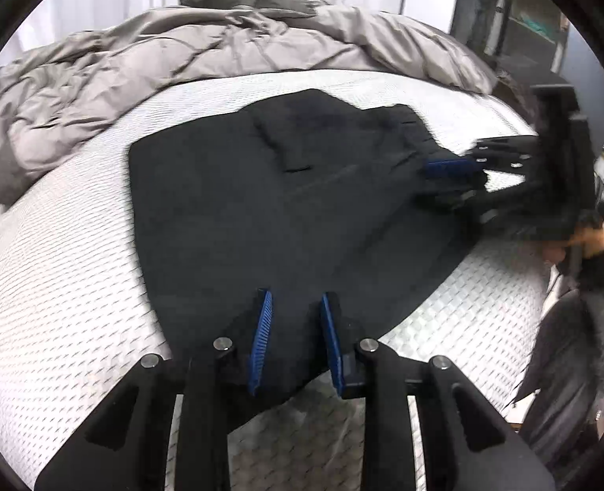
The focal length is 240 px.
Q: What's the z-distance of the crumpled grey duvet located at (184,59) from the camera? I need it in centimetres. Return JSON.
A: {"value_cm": 37.1}
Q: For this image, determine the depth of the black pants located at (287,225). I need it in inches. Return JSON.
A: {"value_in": 6.0}
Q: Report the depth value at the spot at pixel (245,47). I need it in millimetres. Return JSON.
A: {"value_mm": 425}
